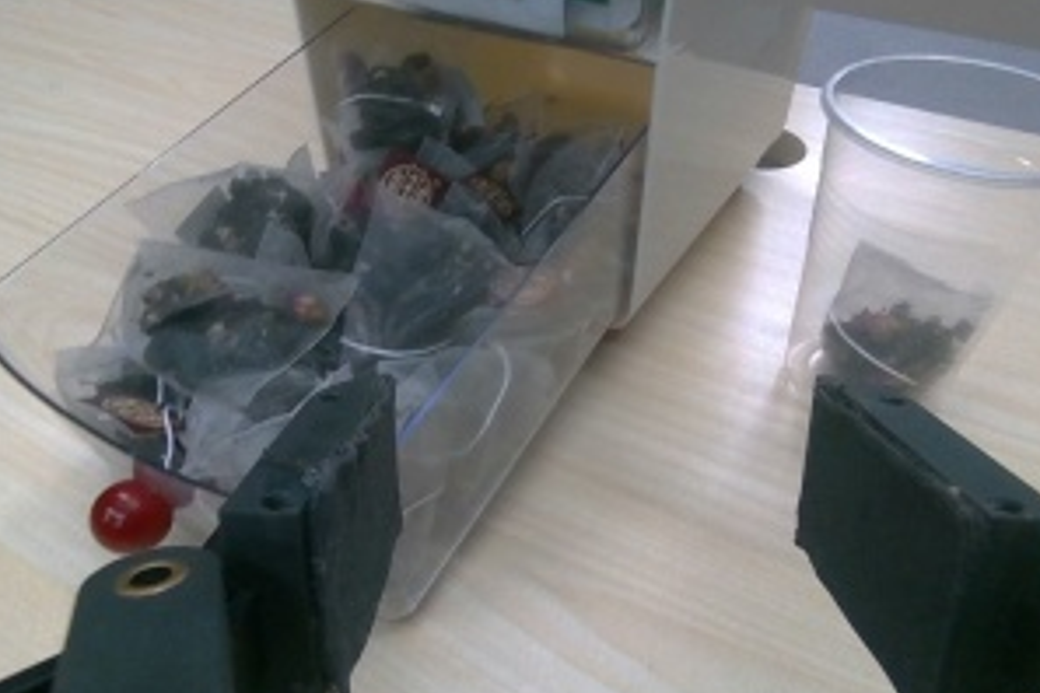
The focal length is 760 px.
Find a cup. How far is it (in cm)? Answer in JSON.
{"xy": [968, 141], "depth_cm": 21.2}
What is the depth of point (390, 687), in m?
0.18
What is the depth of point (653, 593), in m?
0.20
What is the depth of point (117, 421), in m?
0.17
